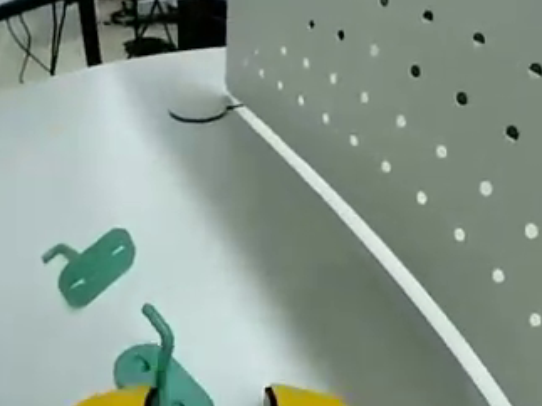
[INFO] depth reading for the surface at (442, 217) (cm): 14.8
[INFO] depth reading for the surface at (272, 79) (cm): 24.2
[INFO] depth reading for the surface at (173, 232) (cm): 18.7
[INFO] depth reading for the surface at (57, 116) (cm): 27.8
[INFO] depth reading for the surface at (89, 103) (cm): 30.1
[INFO] depth reading for the surface at (356, 64) (cm): 17.0
